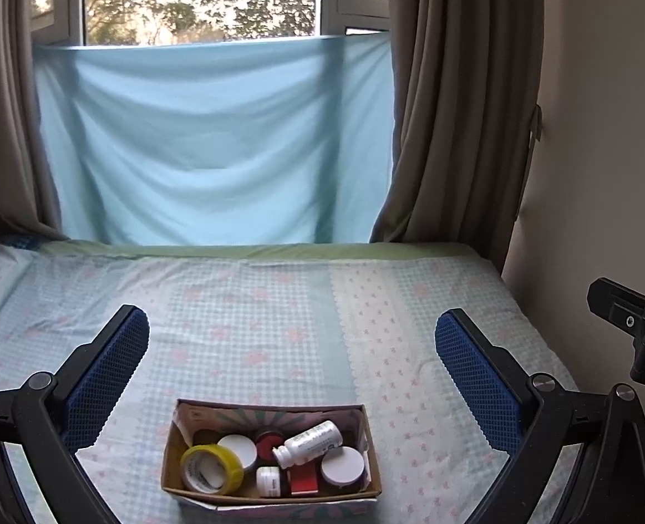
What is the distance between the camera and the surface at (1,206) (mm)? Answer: about 759 millimetres
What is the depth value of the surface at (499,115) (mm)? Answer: about 886 millimetres
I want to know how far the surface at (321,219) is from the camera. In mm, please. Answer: about 1270 millimetres
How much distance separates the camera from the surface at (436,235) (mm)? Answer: about 1127 millimetres
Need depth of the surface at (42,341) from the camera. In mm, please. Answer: about 627 millimetres
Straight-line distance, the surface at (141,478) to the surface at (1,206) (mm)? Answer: about 992 millimetres
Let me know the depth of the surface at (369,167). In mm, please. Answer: about 1158 millimetres
